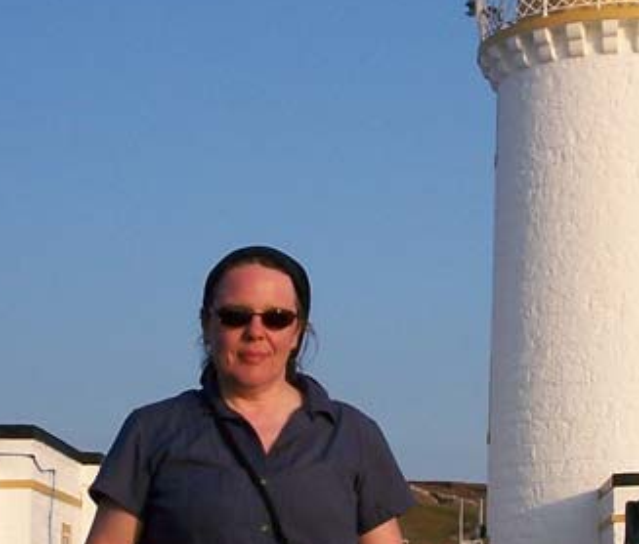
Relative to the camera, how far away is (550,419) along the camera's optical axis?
87.4 feet

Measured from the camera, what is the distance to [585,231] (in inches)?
1052

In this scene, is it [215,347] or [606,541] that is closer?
[215,347]

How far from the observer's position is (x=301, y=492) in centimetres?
423

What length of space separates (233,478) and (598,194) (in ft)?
75.4

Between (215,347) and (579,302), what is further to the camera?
(579,302)

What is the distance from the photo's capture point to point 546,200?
27.1 m

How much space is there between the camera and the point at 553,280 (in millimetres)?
26793

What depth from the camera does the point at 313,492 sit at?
13.9ft

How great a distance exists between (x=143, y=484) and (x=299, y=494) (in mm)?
358

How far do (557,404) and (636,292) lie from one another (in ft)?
6.28

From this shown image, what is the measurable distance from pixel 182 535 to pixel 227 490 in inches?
5.6

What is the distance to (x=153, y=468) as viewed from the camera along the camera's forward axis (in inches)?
168

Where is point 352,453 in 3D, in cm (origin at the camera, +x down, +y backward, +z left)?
(42, -440, -8)

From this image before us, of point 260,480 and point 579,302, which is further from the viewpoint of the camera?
point 579,302

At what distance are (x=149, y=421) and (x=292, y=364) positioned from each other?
393 mm

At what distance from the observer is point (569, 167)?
27022 millimetres

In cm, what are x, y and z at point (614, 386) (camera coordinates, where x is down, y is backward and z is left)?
(161, -2640, -414)

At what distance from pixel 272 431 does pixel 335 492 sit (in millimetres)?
203

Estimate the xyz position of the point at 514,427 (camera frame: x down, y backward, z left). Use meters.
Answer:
(2.24, -27.07, -2.82)

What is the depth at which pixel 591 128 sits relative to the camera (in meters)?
27.0
